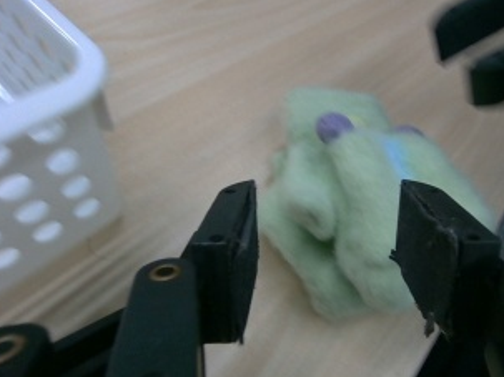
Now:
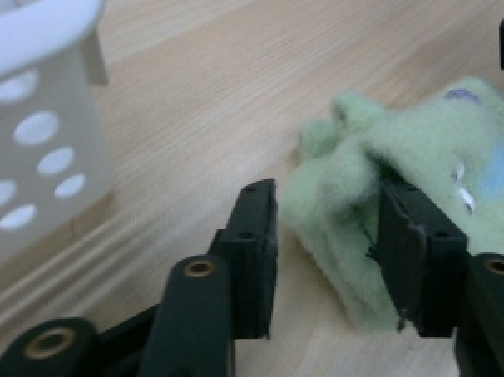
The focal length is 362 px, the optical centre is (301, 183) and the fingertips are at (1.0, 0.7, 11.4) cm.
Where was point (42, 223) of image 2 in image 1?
[67, 237]
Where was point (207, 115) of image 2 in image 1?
[200, 153]
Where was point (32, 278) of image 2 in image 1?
[56, 284]
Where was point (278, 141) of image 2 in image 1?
[258, 171]
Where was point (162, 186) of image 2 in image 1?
[161, 210]
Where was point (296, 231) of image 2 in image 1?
[271, 241]
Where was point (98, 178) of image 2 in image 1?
[110, 202]
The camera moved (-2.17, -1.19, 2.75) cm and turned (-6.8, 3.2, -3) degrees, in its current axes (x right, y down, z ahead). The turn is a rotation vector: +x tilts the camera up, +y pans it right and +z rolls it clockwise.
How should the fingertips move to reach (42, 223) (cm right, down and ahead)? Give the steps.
Same point in image 1: (67, 237)
Lens distortion: small
Corrected for the turn = (67, 237) rotated by (6.8, -3.2, 3) degrees = (38, 182)
Shift in y = 182 - 223 = -41 px
Pixels from centre = 182 - 183 = -1 px
Depth = (focal length · move down - pixels from centre · move ahead) / shift = (362 · (-1.19) - (-1) · 2.75) / (-41) = (-430.78 - (-2.75)) / (-41) = -428.03 / (-41) = 10.4 cm
Right of the camera = (x - centre x) · depth / focal length = (42 - 301) · 10.4 / 362 = -7.4 cm
Down from the camera = (y - centre y) · depth / focal length = (223 - 183) · 10.4 / 362 = 1.1 cm
Offset = (right, down, depth) - fingertips = (-7.4, 1.1, 10.4) - (1.0, 0.7, 11.4) = (-8.4, 0.4, -1.0) cm
Between the fingers? no
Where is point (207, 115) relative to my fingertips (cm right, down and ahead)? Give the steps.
Same point in image 1: (200, 153)
Lens distortion: small
Corrected for the turn = (200, 153) rotated by (6.8, -3.2, 3) degrees = (179, 102)
Shift in x = 179 - 207 = -28 px
Pixels from centre = 179 - 301 = -122 px
Depth = (focal length · move right - pixels from centre · move ahead) / shift = (362 · (-2.17) - (-122) · 2.75) / (-28) = (-785.54 - (-335.5)) / (-28) = -450.04 / (-28) = 16.1 cm
Right of the camera = (x - centre x) · depth / focal length = (207 - 301) · 16.1 / 362 = -4.2 cm
Down from the camera = (y - centre y) · depth / focal length = (115 - 183) · 16.1 / 362 = -3.0 cm
Offset = (right, down, depth) - fingertips = (-4.2, -3.0, 16.1) - (1.0, 0.7, 11.4) = (-5.2, -3.7, 4.7) cm
Between the fingers? no
